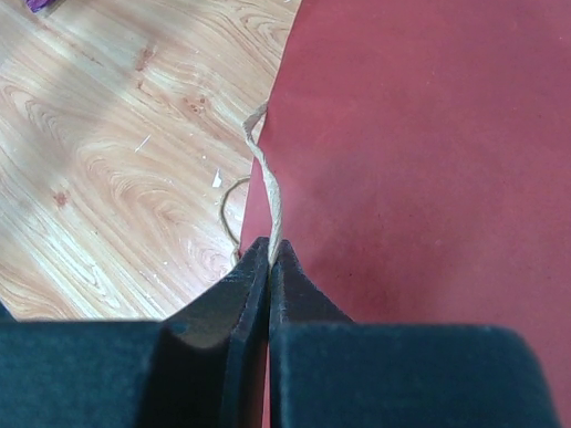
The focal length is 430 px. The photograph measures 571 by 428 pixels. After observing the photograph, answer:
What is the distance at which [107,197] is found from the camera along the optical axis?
1.387ft

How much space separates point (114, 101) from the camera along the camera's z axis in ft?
1.460

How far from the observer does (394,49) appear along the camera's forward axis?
0.655ft

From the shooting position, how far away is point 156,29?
1.473 feet

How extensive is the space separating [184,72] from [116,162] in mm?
112

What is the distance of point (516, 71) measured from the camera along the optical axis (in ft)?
0.613

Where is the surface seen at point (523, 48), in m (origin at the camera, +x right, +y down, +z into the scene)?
(0.109, -0.075, 0.189)

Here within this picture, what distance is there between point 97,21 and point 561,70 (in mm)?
470

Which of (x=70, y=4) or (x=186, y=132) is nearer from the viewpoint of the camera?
(x=186, y=132)

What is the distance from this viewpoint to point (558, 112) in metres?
0.178

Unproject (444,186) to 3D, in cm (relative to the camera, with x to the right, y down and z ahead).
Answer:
(6.7, -1.2, 17.9)

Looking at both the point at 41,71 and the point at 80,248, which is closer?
the point at 80,248

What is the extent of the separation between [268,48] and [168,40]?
0.373 ft

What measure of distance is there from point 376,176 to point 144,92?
1.081 feet

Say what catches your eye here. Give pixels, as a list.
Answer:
- thin string handle (267, 185)

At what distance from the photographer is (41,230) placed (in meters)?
0.438

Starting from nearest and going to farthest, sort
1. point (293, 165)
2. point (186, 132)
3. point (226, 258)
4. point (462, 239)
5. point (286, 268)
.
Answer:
1. point (286, 268)
2. point (462, 239)
3. point (293, 165)
4. point (226, 258)
5. point (186, 132)

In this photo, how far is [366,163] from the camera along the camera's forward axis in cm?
18.9
